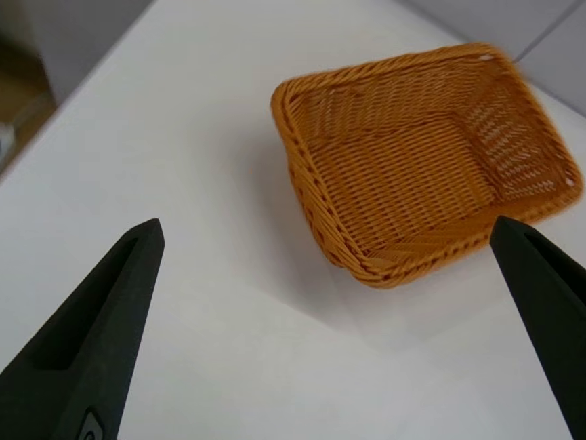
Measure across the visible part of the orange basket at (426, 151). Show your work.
True size ≈ 19.4 cm
Edges: (379, 61), (469, 252)
Apparent size = √((469 − 379)² + (252 − 61)²) = 211 px
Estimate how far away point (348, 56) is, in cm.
52.4
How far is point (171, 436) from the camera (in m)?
0.337
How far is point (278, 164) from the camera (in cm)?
44.6
